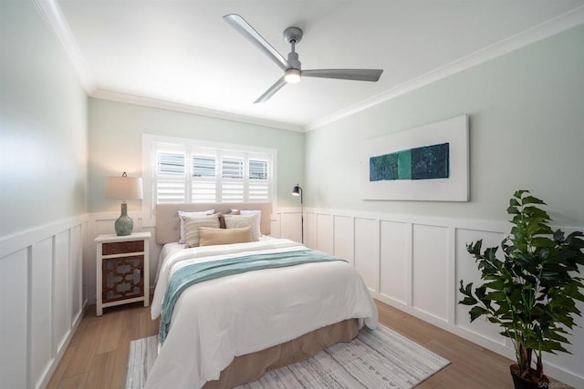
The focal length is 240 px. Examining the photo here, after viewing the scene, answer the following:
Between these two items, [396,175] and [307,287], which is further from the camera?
[396,175]

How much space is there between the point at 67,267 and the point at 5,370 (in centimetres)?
118

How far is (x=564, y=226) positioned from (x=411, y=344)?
1.53 metres

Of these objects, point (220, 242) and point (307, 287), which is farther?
point (220, 242)

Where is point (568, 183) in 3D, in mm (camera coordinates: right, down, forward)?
(2030, -80, 1776)

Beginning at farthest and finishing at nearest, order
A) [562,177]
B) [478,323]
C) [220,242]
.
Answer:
[220,242] → [478,323] → [562,177]

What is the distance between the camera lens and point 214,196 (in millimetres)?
3820

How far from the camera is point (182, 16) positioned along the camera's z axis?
5.85ft

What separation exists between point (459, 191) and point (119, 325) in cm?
369

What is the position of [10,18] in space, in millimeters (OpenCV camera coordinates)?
(-1488, -931, 1281)

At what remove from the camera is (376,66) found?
245 centimetres

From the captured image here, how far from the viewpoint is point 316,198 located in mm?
4363

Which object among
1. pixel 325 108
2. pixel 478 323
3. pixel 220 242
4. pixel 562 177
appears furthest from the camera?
pixel 325 108

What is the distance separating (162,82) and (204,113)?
0.91 m

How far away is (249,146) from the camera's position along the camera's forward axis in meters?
4.12

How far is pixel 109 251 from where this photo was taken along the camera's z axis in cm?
274

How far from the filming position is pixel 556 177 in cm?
183

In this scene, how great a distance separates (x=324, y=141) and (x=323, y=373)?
10.8 ft

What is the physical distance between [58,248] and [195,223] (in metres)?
1.33

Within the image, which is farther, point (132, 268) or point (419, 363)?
point (132, 268)

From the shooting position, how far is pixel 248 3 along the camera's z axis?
1651 mm

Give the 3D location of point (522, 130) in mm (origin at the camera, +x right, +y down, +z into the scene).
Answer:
(1910, -530, 2010)

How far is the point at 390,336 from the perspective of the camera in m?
2.36
